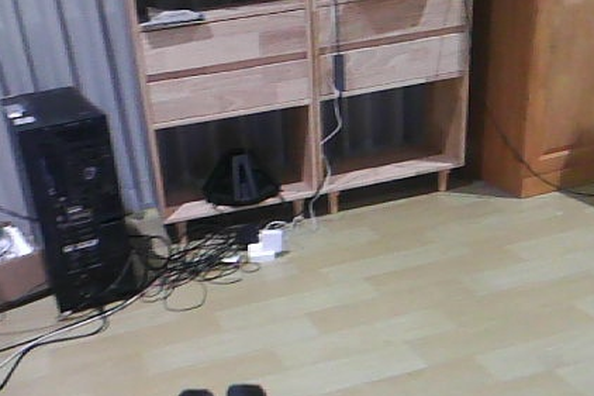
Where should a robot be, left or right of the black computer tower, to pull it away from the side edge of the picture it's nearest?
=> right
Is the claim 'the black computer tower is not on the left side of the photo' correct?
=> no
